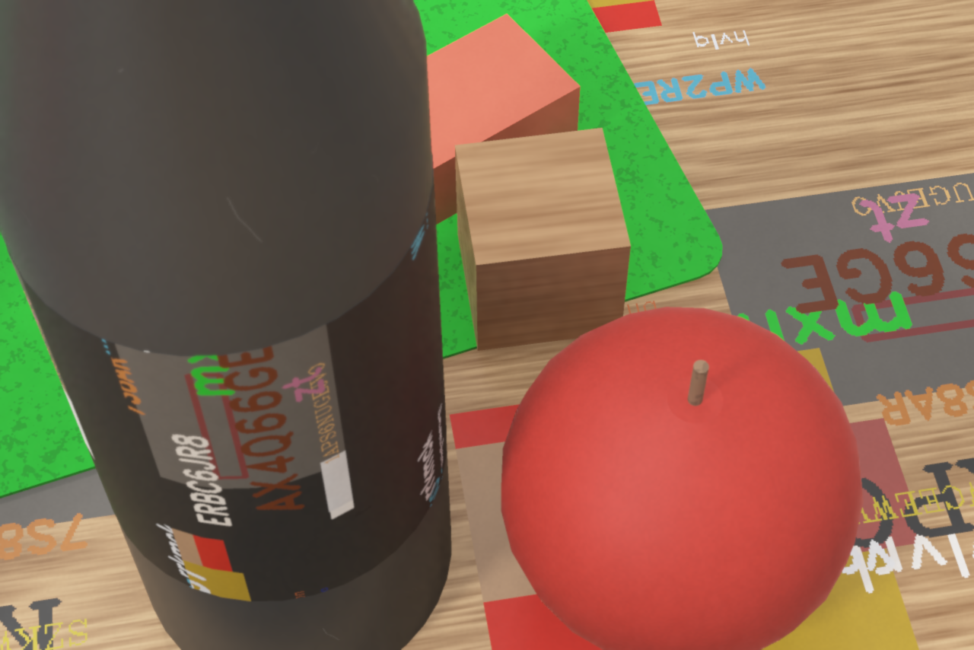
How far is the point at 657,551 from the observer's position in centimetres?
27.3

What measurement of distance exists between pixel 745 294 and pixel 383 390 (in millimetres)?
139

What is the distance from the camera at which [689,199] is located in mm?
376

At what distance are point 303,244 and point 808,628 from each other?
15.7 cm

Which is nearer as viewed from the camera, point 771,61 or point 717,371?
point 717,371

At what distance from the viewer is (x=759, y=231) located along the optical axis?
372 millimetres

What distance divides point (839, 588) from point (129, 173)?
0.602 feet

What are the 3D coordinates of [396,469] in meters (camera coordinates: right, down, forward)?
(-0.014, 0.023, 0.265)

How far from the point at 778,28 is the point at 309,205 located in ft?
0.761

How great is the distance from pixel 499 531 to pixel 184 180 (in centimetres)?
15.4

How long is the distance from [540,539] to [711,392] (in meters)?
0.038

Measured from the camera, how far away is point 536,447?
28.6 cm

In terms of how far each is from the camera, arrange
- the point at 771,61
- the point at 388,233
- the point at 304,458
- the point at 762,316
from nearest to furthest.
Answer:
the point at 388,233
the point at 304,458
the point at 762,316
the point at 771,61

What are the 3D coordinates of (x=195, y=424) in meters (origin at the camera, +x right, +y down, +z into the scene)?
(-0.040, 0.014, 0.232)

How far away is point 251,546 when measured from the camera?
0.263 metres

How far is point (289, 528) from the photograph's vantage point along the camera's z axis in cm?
26.0

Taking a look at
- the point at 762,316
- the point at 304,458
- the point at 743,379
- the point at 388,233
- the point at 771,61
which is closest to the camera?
the point at 388,233

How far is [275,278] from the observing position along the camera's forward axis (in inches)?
8.17

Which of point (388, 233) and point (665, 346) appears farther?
point (665, 346)

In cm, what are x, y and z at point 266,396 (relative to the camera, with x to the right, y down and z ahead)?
(-3.0, 1.0, 22.8)

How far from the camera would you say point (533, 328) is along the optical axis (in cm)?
35.0

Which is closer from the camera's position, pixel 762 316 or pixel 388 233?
pixel 388 233

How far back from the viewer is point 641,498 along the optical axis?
27.4 centimetres
